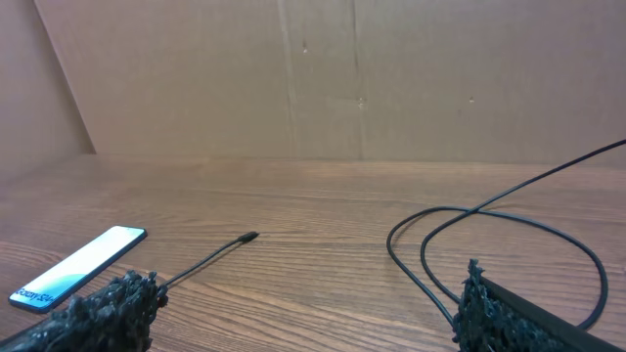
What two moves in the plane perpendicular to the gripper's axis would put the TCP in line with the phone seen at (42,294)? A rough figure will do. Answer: Go 0.33 m left and 0.22 m down.
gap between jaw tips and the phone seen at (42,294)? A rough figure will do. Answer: I estimate 0.45 m.
